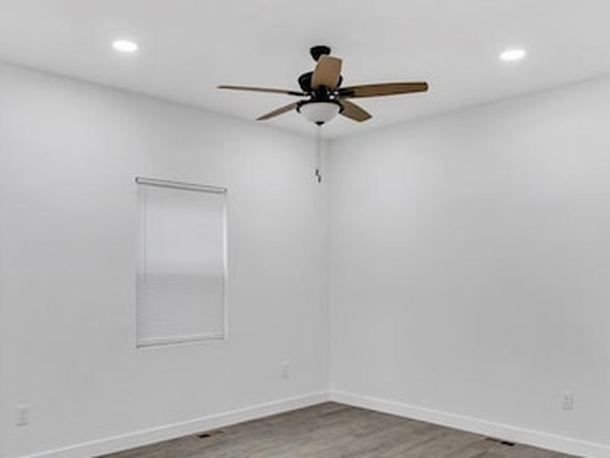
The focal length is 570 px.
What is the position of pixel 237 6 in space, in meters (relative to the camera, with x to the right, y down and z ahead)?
(-0.38, -1.22, 3.22)

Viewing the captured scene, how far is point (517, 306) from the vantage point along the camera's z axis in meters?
4.87

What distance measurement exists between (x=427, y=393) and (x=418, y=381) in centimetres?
14

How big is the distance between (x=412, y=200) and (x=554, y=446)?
247cm

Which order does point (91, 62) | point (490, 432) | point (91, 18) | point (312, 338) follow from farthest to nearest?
1. point (312, 338)
2. point (490, 432)
3. point (91, 62)
4. point (91, 18)

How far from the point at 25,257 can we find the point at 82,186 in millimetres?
690

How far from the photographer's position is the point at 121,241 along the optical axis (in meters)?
4.51

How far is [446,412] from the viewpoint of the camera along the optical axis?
520cm

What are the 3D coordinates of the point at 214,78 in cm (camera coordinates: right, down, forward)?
(-69, -113, 436)

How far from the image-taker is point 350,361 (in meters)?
6.02

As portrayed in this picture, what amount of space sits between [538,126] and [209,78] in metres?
2.70

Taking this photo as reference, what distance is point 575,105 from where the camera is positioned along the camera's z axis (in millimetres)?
4625

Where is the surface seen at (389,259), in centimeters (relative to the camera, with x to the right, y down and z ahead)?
(84, 31, 574)

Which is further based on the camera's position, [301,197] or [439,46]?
[301,197]

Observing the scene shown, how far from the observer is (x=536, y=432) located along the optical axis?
466cm

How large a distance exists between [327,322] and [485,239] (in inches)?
77.7

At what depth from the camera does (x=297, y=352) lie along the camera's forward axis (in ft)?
19.2

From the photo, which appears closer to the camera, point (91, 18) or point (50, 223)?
point (91, 18)

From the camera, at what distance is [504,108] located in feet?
16.5

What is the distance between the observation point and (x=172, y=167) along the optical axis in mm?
4909

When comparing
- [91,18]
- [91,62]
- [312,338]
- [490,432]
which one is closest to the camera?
[91,18]

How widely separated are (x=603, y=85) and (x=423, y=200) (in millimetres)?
1739

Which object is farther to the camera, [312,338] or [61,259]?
[312,338]
